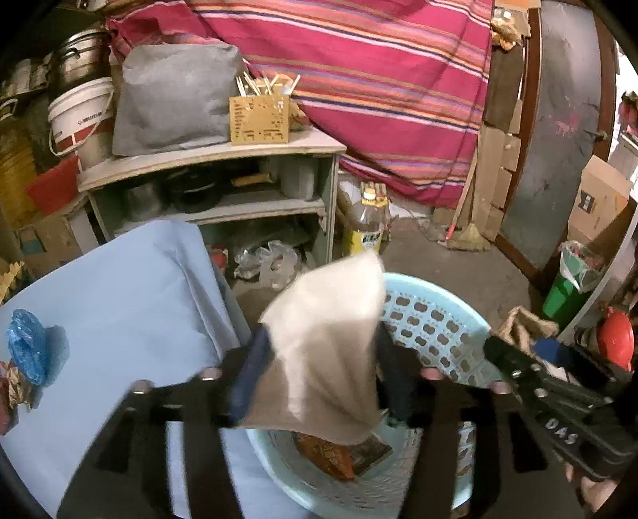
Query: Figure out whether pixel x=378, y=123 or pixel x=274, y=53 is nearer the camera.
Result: pixel x=274, y=53
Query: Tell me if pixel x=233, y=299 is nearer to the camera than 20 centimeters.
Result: no
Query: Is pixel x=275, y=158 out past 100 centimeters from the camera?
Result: no
